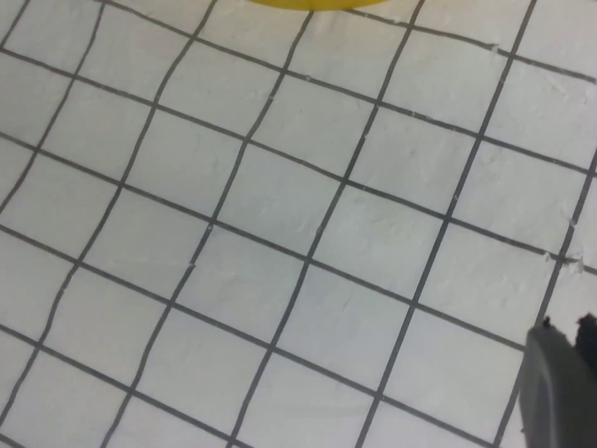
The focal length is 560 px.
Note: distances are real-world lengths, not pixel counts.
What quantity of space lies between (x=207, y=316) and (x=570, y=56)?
0.653 feet

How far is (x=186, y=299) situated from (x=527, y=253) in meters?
0.148

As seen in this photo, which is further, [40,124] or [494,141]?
[40,124]

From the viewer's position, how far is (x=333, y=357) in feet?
0.769

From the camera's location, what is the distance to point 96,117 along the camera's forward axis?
0.941ft

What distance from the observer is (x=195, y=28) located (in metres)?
0.290

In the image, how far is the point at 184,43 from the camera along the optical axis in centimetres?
28.8

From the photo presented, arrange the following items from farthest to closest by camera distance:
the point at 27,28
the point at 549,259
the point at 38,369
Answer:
the point at 27,28
the point at 38,369
the point at 549,259

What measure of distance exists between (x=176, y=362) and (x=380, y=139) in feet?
0.436

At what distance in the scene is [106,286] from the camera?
10.35 inches

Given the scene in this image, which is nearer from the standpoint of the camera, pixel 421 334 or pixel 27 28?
pixel 421 334

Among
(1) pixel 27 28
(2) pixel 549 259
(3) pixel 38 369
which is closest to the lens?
(2) pixel 549 259

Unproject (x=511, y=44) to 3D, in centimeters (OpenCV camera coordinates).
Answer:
(9.8, -8.2, 25.4)

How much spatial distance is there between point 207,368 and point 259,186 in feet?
0.273

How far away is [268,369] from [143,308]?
63mm

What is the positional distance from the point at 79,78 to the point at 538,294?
24.1cm

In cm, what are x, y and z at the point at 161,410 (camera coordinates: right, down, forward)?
(-5.7, 7.9, 24.3)

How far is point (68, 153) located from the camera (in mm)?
285

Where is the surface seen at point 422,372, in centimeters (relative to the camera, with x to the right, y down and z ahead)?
(5.0, 6.0, 22.6)

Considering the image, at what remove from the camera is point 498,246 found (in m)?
0.233

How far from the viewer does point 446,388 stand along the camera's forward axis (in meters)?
0.222

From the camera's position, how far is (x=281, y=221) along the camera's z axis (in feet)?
0.833

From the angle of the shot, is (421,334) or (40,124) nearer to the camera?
(421,334)
